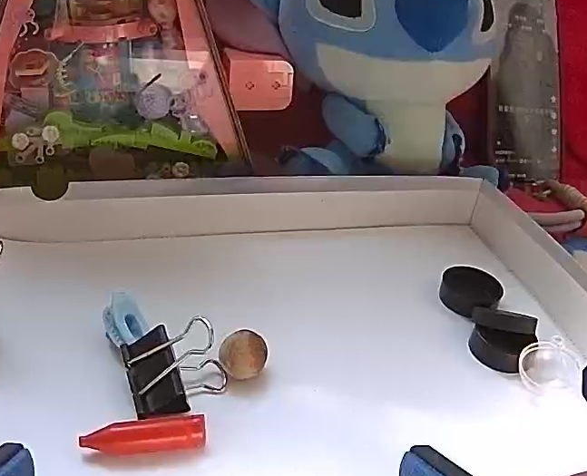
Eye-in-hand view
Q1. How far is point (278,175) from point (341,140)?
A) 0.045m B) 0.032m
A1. A)

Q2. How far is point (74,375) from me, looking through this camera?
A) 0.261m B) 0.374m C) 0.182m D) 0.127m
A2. A)

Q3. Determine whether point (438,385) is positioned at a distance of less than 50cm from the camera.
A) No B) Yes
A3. B)

